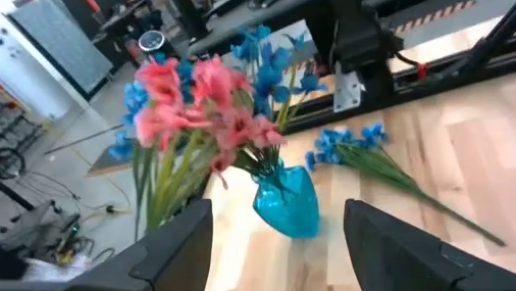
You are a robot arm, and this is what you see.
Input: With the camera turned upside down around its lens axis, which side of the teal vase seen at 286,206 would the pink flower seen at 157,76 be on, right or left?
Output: right
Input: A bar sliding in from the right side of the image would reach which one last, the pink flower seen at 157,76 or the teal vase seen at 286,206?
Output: the pink flower
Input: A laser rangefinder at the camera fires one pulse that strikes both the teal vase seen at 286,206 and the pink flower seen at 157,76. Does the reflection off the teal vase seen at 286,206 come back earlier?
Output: no
